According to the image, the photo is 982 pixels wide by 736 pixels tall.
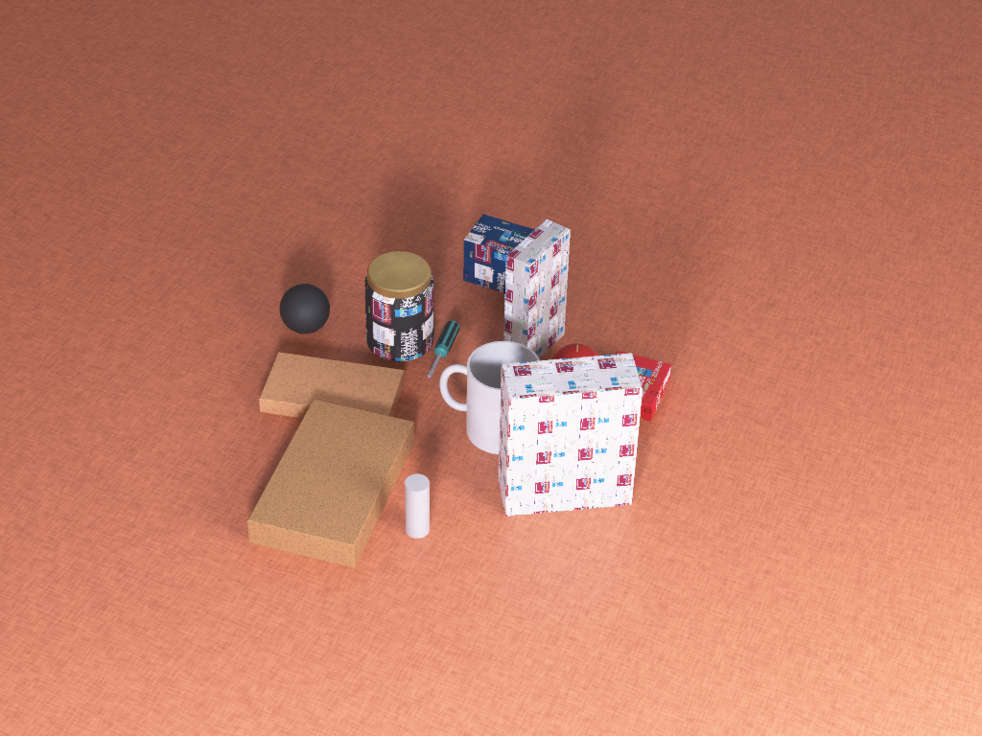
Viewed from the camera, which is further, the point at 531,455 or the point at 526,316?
the point at 526,316

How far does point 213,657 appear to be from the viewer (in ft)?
7.402

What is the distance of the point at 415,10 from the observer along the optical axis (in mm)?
3263

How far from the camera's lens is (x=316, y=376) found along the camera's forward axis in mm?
2571

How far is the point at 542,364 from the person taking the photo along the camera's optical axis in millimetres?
2340

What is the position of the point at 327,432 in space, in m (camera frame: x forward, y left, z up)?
(2.472, 0.202, -0.080)

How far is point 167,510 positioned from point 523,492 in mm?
432

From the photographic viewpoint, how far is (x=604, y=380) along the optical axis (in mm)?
2321

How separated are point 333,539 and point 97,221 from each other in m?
0.743

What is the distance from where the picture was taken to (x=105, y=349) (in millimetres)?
2638

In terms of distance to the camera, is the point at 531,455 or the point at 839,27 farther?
the point at 839,27

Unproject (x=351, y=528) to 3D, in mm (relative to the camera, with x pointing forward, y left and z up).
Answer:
(2353, 164, -189)

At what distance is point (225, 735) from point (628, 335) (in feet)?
2.683

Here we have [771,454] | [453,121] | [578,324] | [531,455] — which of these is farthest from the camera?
[453,121]

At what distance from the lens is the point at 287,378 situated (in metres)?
2.567

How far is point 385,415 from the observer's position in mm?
2497

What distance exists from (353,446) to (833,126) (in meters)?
1.016
